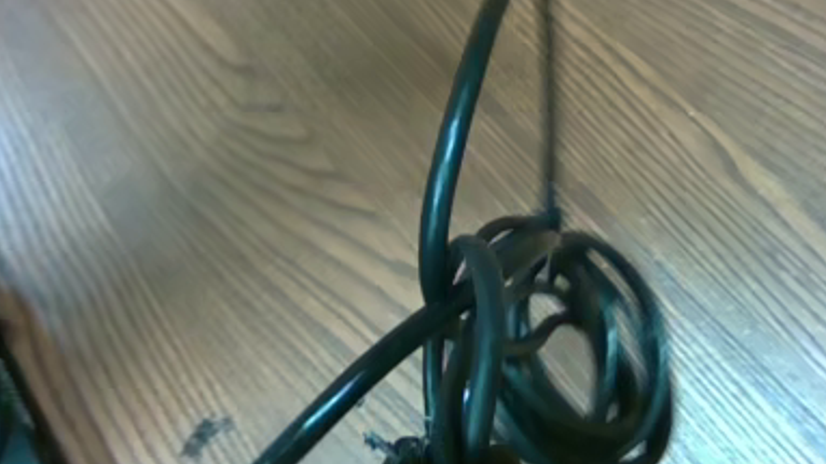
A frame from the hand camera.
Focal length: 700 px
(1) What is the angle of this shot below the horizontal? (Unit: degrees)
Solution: roughly 66 deg
